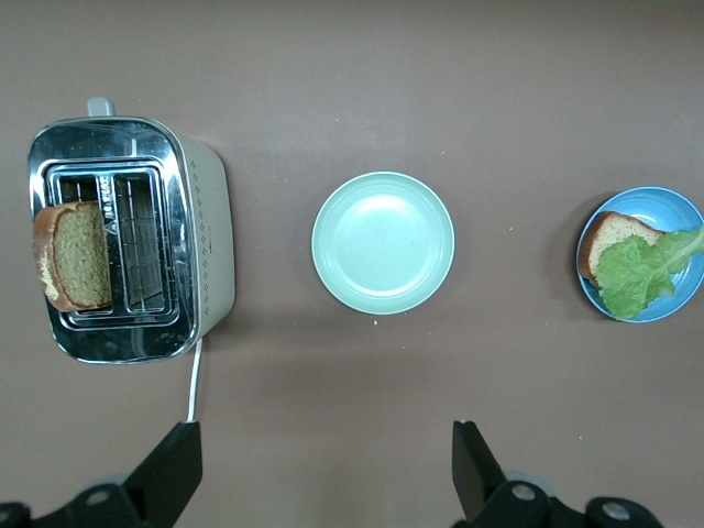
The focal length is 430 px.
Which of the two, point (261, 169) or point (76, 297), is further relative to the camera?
point (261, 169)

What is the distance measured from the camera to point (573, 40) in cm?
59.0

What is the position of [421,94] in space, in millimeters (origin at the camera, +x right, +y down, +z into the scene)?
(92, -243, 591)

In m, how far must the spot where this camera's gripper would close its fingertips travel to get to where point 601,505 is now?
0.095

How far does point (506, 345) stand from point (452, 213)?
0.217m

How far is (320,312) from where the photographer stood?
62.4 centimetres

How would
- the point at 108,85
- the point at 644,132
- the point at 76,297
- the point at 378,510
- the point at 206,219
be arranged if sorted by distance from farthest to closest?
the point at 378,510 → the point at 644,132 → the point at 108,85 → the point at 206,219 → the point at 76,297

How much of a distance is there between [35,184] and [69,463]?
0.456 meters

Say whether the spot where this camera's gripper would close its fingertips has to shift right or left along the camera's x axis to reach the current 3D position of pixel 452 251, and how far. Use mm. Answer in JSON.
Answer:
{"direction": "right", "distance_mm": 146}

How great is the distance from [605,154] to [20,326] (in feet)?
2.885

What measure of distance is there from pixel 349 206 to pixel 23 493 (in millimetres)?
650

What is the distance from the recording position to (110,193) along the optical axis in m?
0.414

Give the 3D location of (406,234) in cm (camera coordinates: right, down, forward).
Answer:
(7.2, -4.8, 60.7)

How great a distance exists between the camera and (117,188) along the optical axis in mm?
419

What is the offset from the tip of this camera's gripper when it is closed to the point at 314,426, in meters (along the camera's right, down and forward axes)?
(-0.053, 0.177, 0.481)

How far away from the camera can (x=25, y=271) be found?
1.960 feet

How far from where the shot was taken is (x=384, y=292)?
0.616 metres

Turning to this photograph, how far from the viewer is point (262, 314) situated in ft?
2.036

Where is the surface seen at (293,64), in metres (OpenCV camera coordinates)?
(-0.085, -0.279, 0.578)

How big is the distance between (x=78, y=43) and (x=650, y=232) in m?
0.827

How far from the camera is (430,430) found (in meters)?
0.655

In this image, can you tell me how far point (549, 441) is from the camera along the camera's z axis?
666 mm

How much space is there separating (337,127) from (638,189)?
43.7 centimetres

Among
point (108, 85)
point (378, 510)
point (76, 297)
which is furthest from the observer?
point (378, 510)

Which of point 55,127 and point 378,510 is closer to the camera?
point 55,127

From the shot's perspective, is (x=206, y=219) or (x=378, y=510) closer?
(x=206, y=219)

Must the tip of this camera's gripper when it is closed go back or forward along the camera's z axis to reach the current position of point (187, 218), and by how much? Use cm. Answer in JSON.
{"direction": "forward", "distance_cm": 26.0}
